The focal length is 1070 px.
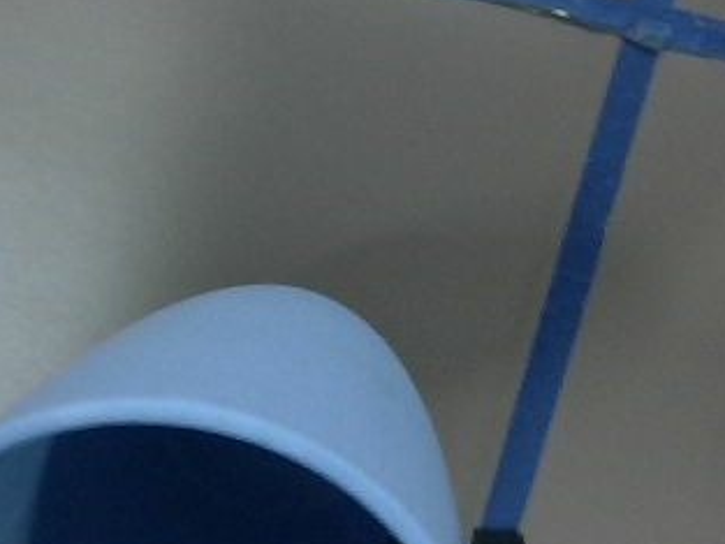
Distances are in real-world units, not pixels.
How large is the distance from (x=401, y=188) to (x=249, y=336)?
10.1 centimetres

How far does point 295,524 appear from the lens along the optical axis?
0.782ft

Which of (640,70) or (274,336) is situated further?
(640,70)

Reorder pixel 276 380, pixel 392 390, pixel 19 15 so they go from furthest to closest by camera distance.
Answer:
pixel 19 15 > pixel 392 390 > pixel 276 380

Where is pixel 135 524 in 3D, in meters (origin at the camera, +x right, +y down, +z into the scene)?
(-0.045, 0.050, 0.217)

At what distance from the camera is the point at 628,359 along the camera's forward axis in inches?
10.49

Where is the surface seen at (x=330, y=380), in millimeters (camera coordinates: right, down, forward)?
(-5, 16, 163)

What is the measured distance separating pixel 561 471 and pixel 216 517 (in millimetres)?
87

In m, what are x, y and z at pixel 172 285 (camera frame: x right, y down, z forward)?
(-0.047, 0.003, 0.264)

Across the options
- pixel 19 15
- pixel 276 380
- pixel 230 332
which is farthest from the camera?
pixel 19 15

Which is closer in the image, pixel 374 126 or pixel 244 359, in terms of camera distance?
pixel 244 359

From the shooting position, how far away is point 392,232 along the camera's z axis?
0.264 m

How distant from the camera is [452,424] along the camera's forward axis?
267mm

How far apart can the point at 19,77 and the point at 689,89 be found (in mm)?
164

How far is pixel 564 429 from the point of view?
26.8cm

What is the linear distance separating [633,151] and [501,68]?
0.126ft

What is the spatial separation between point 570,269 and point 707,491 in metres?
0.065

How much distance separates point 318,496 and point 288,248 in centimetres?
6.1

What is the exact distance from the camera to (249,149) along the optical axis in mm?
262

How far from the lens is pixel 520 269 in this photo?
0.868 feet

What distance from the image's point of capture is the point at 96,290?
10.41 inches

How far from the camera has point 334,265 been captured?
0.867 ft
